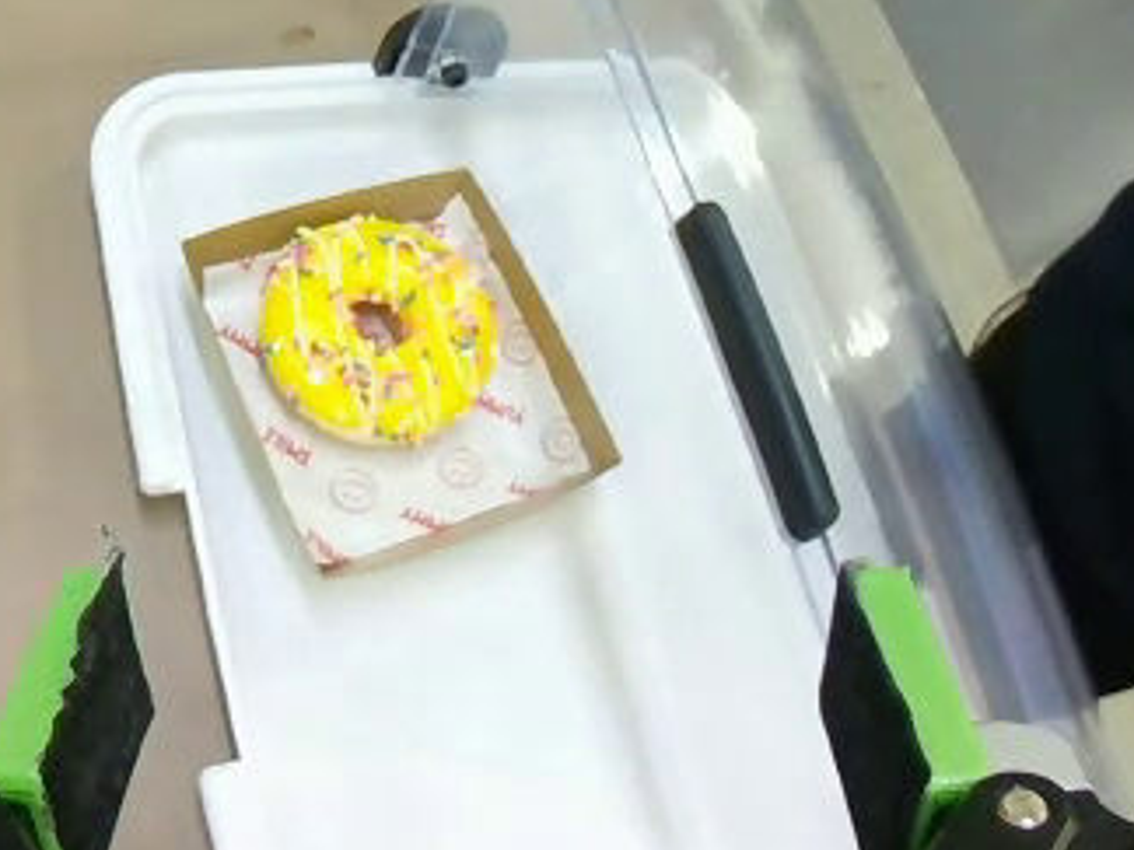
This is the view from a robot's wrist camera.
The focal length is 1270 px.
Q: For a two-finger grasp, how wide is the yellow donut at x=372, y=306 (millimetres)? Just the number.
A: 92
